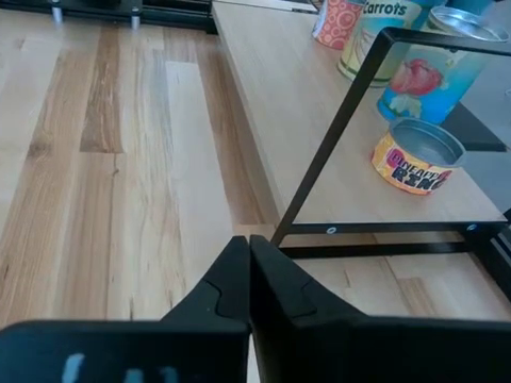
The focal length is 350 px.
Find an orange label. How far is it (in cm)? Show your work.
Position in the image: (415, 176)
Edges: (375, 150), (439, 187)
Size in the image = √((439 - 375)² + (187 - 150)²) = 74 px
Real size ≈ 5.9 cm
Distance = focal length · real size / size in the image = 350 · 5.9 / 74 = 27.9 cm
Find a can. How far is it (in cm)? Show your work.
Position in the image: (417, 154)
Edges: (386, 135), (448, 177)
Size in the image = √((448 - 386)² + (177 - 135)²) = 75 px
Real size ≈ 5.9 cm
Distance = focal length · real size / size in the image = 350 · 5.9 / 75 = 27.5 cm
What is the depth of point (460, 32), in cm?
29.7
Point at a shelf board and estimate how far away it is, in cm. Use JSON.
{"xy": [293, 85], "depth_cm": 37.9}
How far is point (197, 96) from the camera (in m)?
0.415
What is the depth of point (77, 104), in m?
0.364
